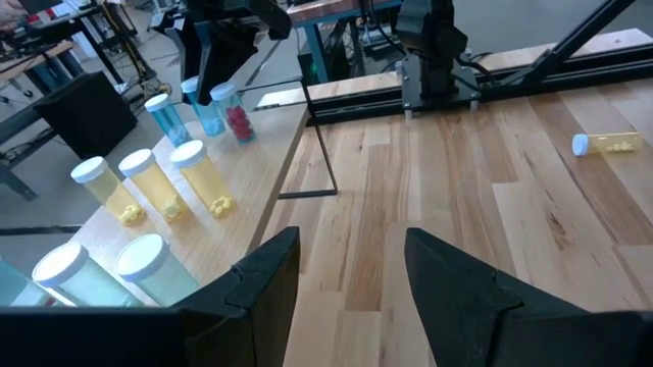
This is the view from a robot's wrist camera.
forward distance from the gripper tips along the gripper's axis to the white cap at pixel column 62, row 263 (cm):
5.8
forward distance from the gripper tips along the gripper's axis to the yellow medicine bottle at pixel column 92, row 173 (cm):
15.7
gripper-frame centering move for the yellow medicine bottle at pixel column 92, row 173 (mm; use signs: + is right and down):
(-203, 26)
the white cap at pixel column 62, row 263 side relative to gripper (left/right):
left
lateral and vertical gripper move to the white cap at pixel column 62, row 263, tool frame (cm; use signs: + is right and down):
(-15.7, 4.6)
